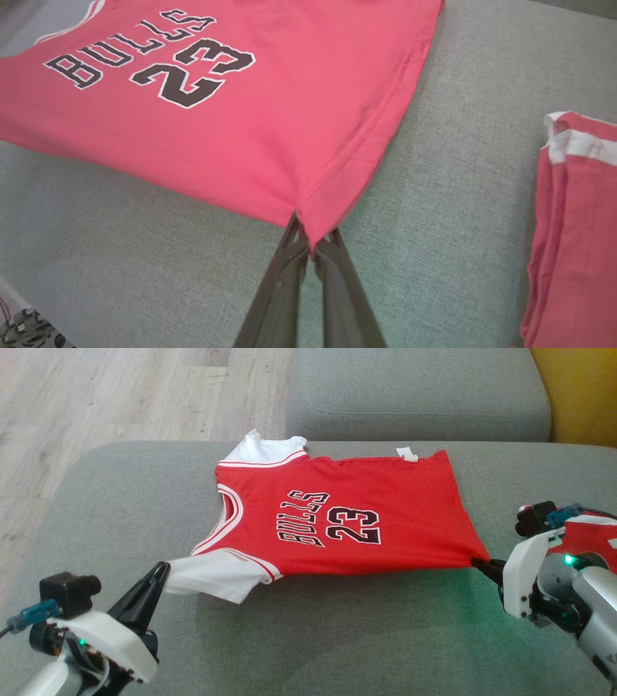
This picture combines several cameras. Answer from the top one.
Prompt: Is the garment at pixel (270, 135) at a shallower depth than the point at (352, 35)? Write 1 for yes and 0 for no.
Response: 1

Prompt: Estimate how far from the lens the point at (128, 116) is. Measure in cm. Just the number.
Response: 18.2

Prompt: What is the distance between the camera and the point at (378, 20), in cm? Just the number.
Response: 21.0

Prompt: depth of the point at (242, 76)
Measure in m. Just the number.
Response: 0.199

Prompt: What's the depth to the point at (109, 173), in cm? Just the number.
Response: 21.9

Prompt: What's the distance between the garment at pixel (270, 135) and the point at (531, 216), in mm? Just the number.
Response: 184

